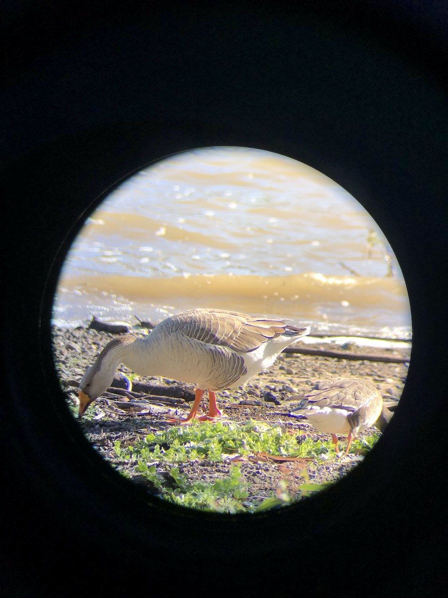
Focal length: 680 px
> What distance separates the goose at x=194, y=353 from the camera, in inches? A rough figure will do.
Close to 76 in.
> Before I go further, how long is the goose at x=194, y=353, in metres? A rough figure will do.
Estimated 0.67 m.
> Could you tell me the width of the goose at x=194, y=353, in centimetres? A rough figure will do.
Just about 31 cm.
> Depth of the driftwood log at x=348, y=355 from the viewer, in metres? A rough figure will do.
2.73 m or so.
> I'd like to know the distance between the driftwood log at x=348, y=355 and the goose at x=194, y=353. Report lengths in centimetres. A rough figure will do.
Somewhere around 99 cm.
